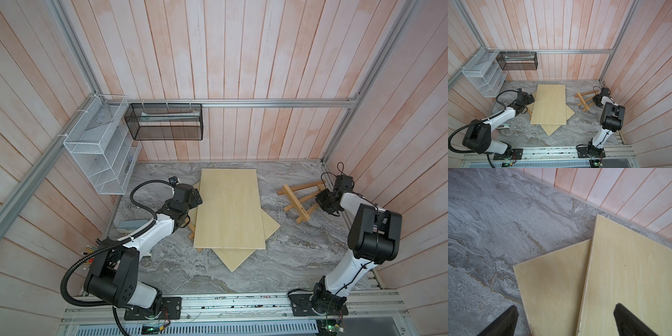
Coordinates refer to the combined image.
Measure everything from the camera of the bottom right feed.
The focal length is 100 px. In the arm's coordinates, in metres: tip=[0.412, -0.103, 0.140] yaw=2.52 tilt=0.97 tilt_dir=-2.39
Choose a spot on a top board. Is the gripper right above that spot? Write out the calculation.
Top board: at (641, 276)
Where the gripper would land: (552, 307)
Error right in the picture ≈ 0.196 m
Error up in the picture ≈ 0.057 m
Picture right, in the arm's axes = (cos(yaw), sin(yaw)) = (cos(2.52), sin(2.52)) = (-0.813, 0.582)
Picture up, in the arm's axes = (-sin(yaw), cos(yaw)) = (-0.582, -0.813)
Move = error right × picture right + error up × picture up = 0.196 × (-0.813, 0.582) + 0.057 × (-0.582, -0.813) = (-0.193, 0.068) m
Goal = tip + move = (0.412, -0.103) + (-0.193, 0.068) = (0.219, -0.035) m
Length of the move = √((-0.193)² + 0.068²) = 0.205 m
Lined up (within 0.02 m)? 0.205 ≥ 0.02, so no
